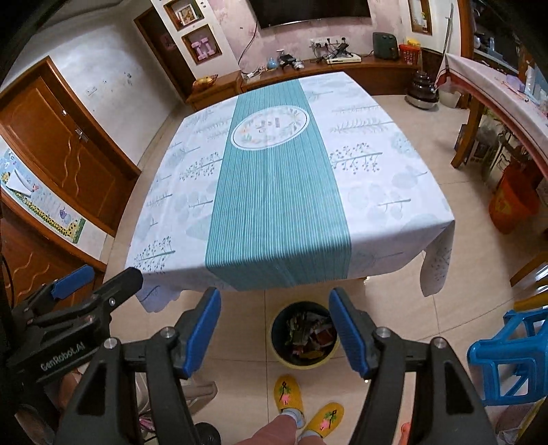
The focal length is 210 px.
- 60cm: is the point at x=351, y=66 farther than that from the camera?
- Yep
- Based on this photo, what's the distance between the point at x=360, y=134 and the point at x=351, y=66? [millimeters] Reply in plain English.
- The direct distance between the point at x=360, y=134 and the point at x=351, y=66 works out to 1641mm.
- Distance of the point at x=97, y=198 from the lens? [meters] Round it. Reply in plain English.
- The point at x=97, y=198 lies at roughly 1.57m from the camera.
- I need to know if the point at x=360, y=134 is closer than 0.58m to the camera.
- Yep
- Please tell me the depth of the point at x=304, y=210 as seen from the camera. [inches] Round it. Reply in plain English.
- The distance from the camera to the point at x=304, y=210 is 13in.
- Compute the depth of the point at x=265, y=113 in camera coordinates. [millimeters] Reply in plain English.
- The estimated depth of the point at x=265, y=113 from the camera is 515mm.
